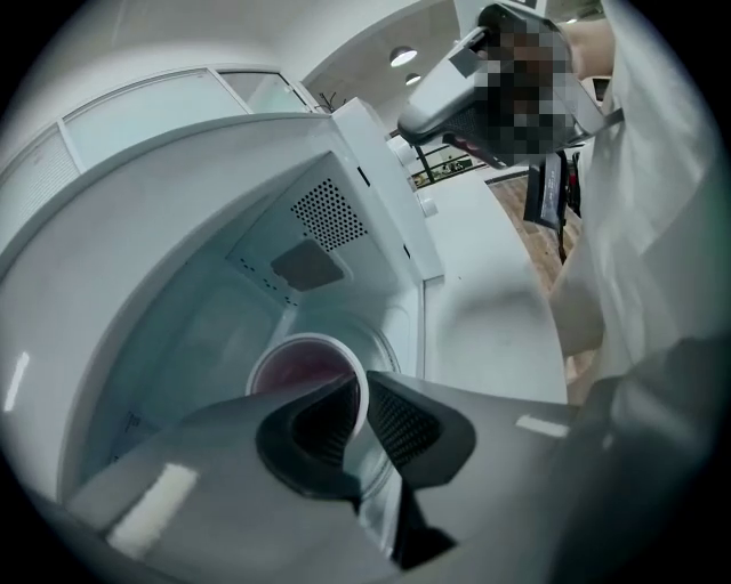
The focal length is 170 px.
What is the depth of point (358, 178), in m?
0.14
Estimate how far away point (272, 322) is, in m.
0.32
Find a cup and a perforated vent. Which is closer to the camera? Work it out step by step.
Cup: at (299, 368), depth ~ 11.9 cm
Perforated vent: at (329, 211), depth ~ 16.1 cm
Comparison: 11.9 < 16.1
Closer: cup
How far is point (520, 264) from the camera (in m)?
0.19
